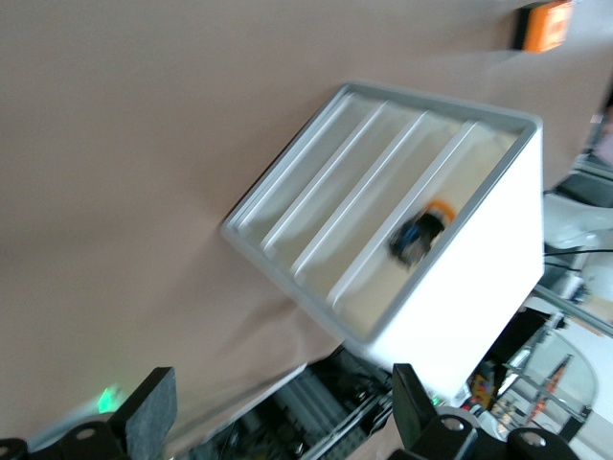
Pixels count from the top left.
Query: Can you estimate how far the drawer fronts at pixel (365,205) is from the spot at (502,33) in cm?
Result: About 55.5 centimetres
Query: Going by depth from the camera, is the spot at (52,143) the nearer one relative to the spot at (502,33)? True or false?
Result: True
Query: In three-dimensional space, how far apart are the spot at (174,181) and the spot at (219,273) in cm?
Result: About 17.1 centimetres
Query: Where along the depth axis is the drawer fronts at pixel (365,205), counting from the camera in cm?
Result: About 43.3 centimetres
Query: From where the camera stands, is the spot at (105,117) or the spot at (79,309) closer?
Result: The spot at (105,117)
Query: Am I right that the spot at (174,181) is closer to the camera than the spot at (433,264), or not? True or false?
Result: False
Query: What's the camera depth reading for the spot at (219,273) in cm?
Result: About 57.2 centimetres
